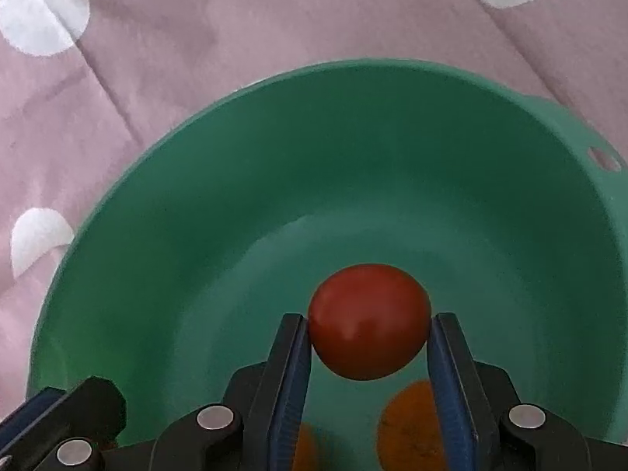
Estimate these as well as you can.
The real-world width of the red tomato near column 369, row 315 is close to 0.029m.
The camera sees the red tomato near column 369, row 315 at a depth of 0.111m.
